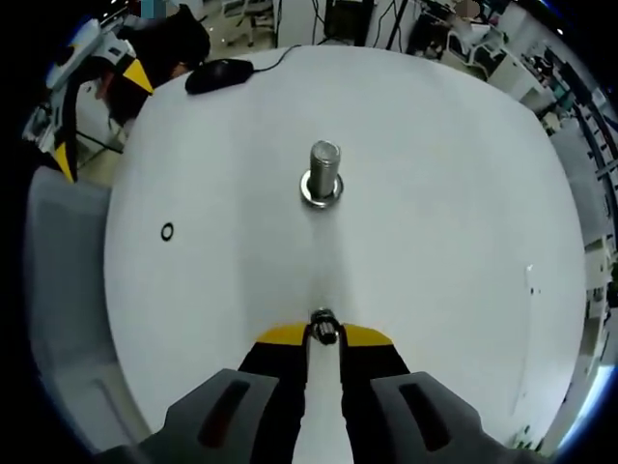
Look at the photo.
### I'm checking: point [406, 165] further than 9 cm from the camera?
yes

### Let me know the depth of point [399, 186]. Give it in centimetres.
roughly 18.5 cm

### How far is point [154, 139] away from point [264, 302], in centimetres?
roughly 26.1 cm

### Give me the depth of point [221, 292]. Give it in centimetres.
roughly 15.7 cm

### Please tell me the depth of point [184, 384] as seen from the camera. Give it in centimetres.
roughly 13.3 cm

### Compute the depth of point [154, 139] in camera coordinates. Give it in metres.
roughly 0.193 m

